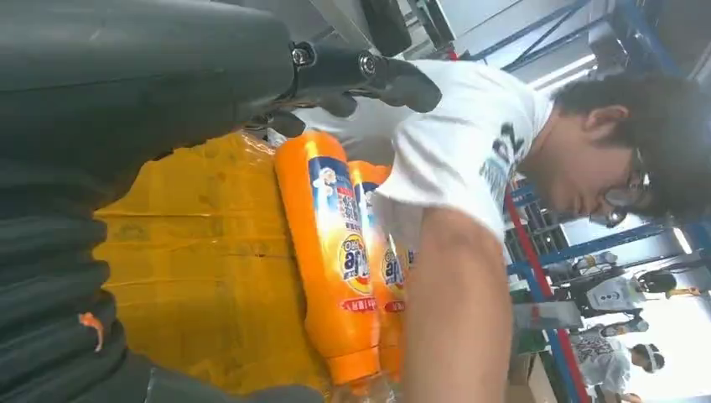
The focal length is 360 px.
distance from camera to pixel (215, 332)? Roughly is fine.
about 28cm
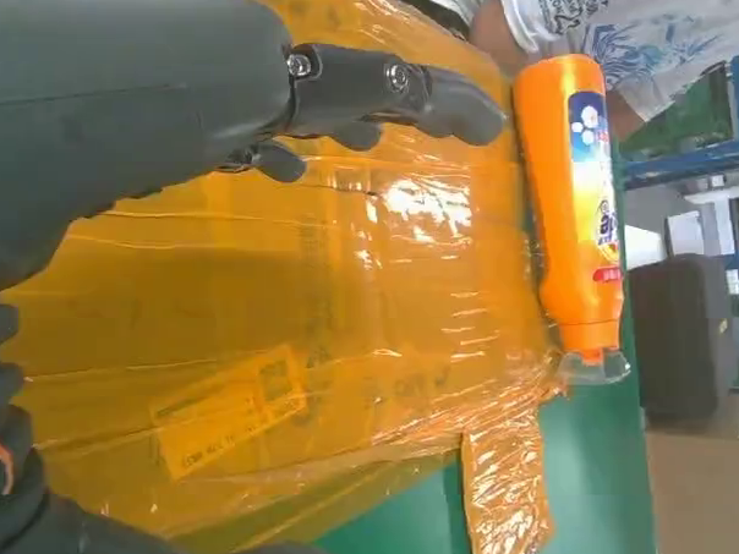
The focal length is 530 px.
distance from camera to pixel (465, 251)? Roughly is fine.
about 40cm
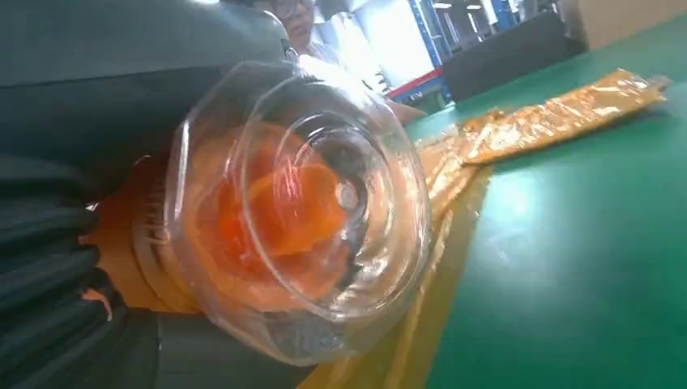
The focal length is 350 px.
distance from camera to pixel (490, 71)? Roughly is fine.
about 65cm
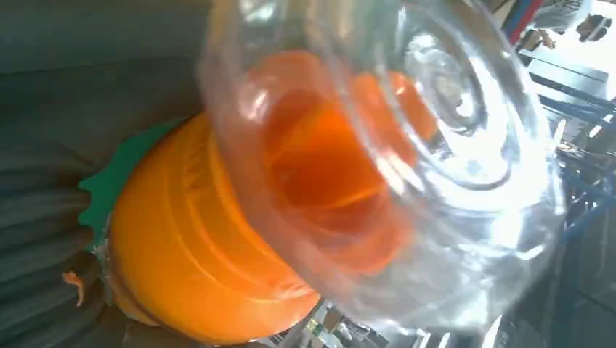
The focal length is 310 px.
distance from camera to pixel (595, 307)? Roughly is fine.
about 235cm
